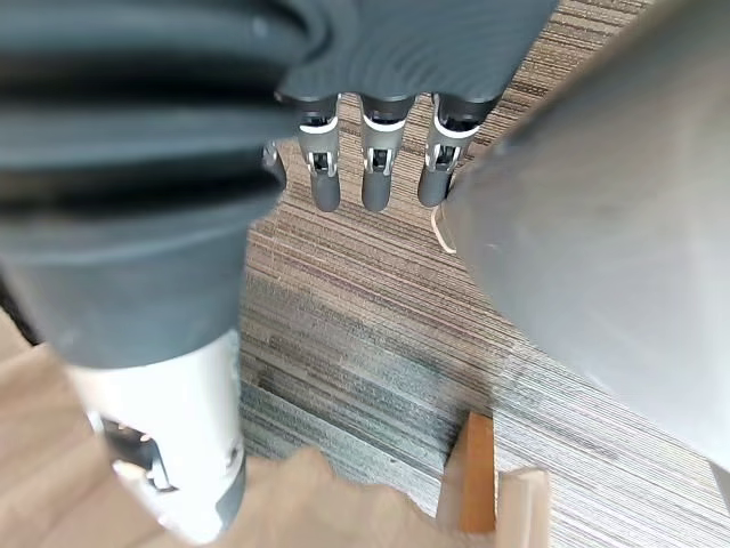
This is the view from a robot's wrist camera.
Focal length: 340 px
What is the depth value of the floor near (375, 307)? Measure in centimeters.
~60.1 centimeters

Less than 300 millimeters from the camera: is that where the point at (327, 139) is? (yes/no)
Yes

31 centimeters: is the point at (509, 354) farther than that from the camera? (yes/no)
Yes

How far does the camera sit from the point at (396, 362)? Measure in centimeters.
~60.9 centimeters

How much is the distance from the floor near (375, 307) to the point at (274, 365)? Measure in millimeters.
~257 millimeters

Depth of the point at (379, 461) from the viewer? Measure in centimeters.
~66.7 centimeters

